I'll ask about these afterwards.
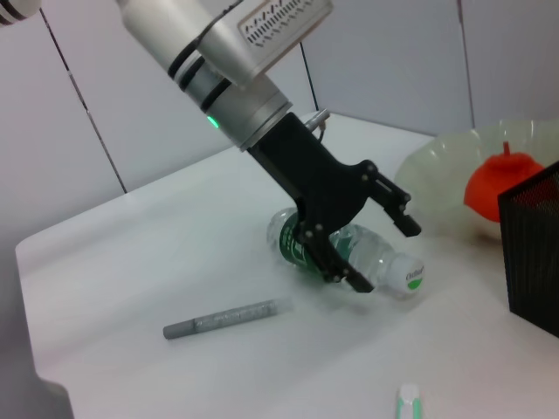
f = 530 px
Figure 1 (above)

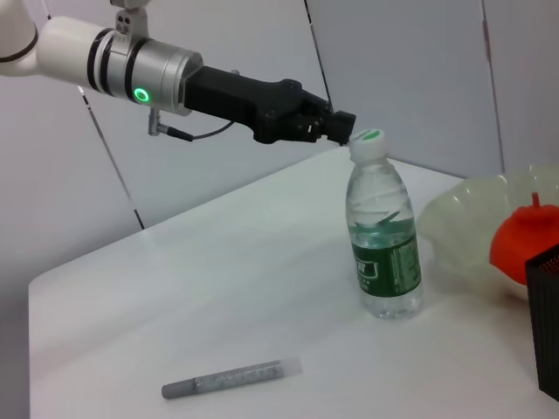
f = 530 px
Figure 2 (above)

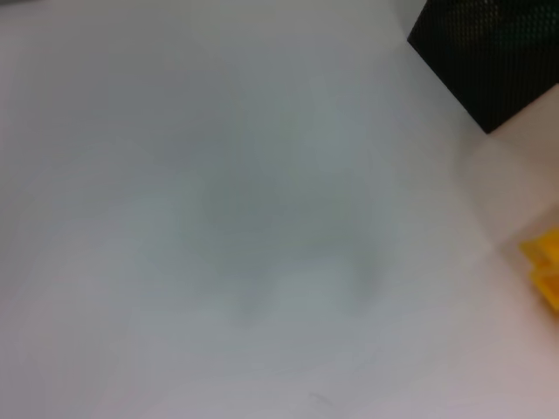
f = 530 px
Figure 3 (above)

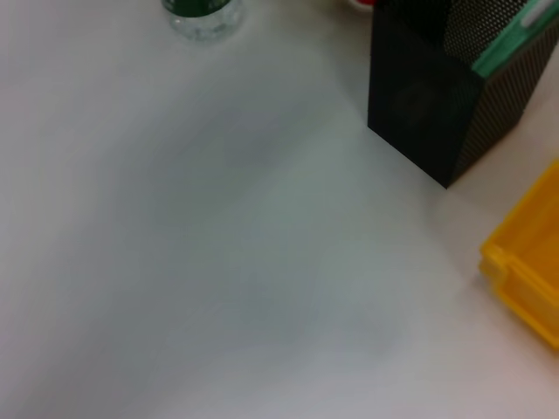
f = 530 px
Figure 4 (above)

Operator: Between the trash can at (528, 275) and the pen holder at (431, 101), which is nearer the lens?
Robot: the trash can
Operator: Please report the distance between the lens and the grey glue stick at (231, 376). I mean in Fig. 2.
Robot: 47.8 cm
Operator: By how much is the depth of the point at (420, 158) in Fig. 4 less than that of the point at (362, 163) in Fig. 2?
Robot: 12.2 cm
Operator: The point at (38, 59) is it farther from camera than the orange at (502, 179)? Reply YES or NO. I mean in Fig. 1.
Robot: YES
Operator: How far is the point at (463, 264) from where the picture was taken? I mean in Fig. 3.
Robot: 28.2 cm
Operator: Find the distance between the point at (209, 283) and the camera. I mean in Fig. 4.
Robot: 33.0 cm
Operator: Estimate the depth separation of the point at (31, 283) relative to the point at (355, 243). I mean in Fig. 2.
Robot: 33.6 cm
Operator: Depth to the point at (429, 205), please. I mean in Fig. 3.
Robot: 28.6 cm
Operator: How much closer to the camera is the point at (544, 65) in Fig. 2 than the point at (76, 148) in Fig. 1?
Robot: 32.7 cm
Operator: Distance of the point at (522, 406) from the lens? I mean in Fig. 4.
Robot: 28.0 cm
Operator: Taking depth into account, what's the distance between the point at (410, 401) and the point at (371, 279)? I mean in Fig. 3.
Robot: 6.4 cm
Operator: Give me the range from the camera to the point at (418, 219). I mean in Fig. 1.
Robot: 59.6 cm
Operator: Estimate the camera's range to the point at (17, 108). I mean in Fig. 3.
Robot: 29.1 cm
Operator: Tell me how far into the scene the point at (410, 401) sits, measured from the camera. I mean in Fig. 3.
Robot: 27.2 cm
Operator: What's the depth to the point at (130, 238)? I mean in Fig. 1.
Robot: 75.2 cm
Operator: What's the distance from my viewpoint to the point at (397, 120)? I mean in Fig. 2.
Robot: 81.6 cm
